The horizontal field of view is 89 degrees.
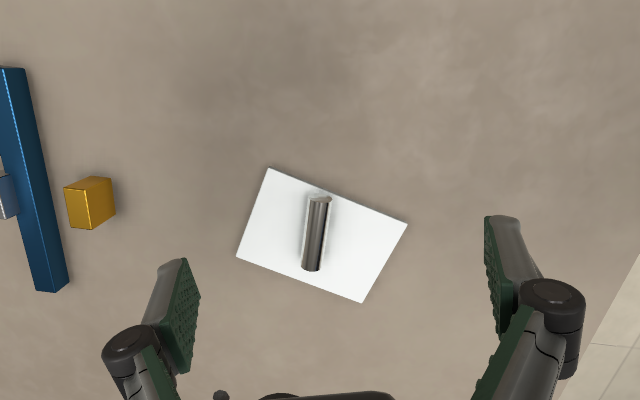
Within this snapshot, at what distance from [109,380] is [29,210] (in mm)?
312

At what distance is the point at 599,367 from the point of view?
1.505m

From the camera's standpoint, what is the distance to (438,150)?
1.196ft

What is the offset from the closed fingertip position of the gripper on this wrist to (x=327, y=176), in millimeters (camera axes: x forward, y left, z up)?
(226, -3, 56)

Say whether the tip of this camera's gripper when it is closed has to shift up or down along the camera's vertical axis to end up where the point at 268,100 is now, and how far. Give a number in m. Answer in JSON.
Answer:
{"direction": "up", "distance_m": 0.137}

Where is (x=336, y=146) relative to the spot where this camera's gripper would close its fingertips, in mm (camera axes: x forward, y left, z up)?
(212, -13, 89)

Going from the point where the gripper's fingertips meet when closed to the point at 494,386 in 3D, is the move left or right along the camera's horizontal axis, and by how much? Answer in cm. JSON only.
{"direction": "right", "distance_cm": 3.3}

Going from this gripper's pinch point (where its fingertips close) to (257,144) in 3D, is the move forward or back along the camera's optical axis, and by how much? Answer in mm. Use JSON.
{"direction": "forward", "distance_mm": 215}

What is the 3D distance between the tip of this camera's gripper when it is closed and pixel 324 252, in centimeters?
25.5

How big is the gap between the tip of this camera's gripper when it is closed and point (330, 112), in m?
0.234

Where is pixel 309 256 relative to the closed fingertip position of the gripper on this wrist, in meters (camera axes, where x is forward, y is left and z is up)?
(0.224, 0.018, -0.038)

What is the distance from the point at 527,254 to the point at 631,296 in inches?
70.52

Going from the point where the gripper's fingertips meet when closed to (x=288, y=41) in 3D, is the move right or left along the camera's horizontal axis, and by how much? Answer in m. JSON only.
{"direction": "left", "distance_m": 0.038}

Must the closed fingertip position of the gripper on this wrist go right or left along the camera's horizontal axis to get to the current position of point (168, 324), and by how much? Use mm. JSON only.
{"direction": "left", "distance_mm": 59}

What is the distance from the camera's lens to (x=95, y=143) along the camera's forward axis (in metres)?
0.378

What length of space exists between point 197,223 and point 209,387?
0.293m

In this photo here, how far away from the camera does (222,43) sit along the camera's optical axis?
0.333 metres

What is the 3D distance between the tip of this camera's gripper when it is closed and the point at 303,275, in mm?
277

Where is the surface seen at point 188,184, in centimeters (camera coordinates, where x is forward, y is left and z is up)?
(39.2, 15.9, 1.9)

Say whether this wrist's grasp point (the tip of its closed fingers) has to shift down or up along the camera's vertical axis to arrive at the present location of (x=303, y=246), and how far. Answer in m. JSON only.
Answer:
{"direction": "down", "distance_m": 0.027}
